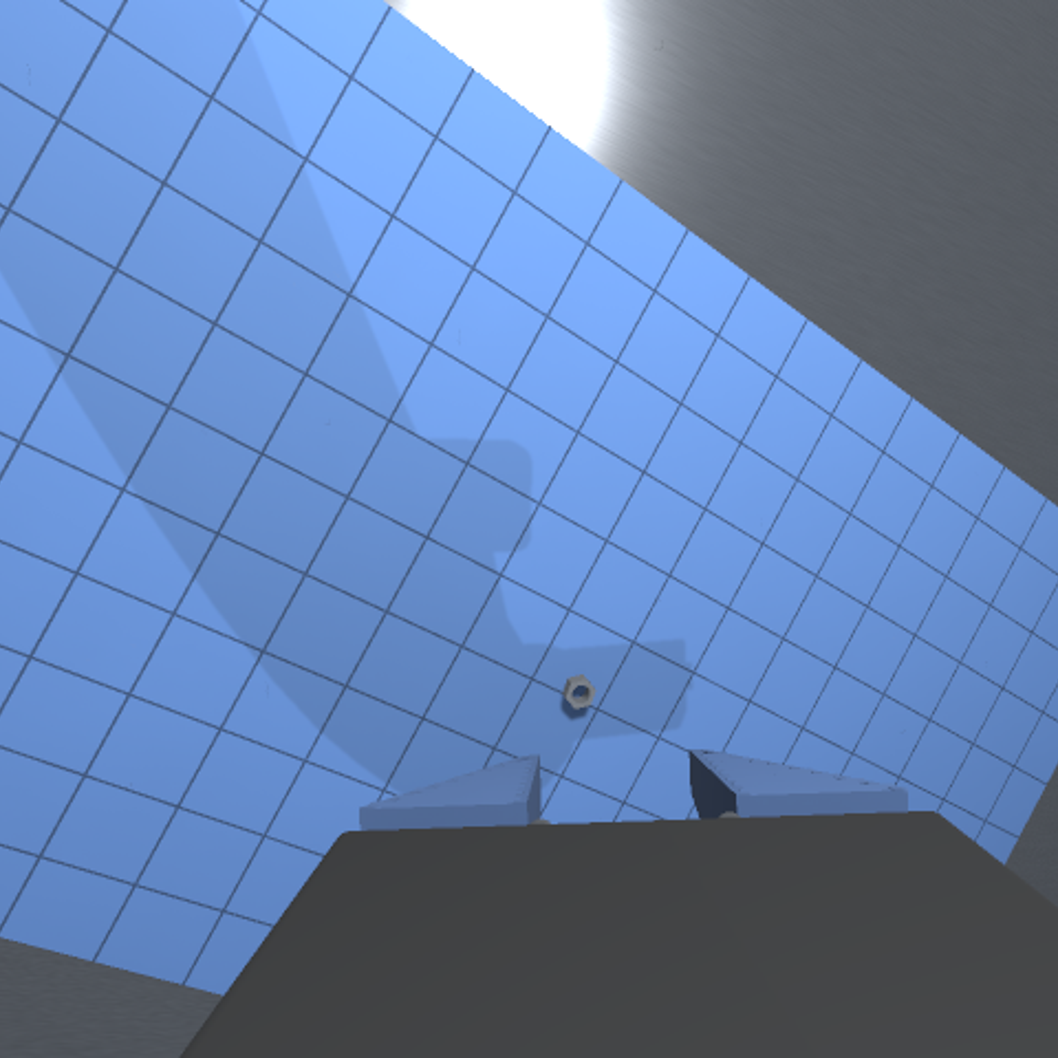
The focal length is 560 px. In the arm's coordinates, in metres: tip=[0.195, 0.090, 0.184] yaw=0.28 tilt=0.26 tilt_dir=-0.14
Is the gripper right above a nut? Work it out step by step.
Nut: pixel (578, 699)
Spot straight below the gripper: (536, 643)
Offset right in the picture: about 0.018 m
Offset up in the picture: about -0.028 m
Picture right, in the arm's axes = (cos(yaw), sin(yaw)) = (cos(0.28), sin(0.28)) = (0.961, 0.276)
Picture up, in the arm's axes = (-sin(yaw), cos(yaw)) = (-0.276, 0.961)
Move = offset right * picture right + offset up * picture up = 0.018 * (0.961, 0.276) + (-0.028) * (-0.276, 0.961) = (0.025, -0.022) m
Target = tip + move = (0.195, 0.090) + (0.025, -0.022) = (0.220, 0.068) m
Length of the move = sqrt(0.025^2 + (-0.022)^2) = 0.033 m
Lined up (within 0.02 m)? 0.033 >= 0.02, so no
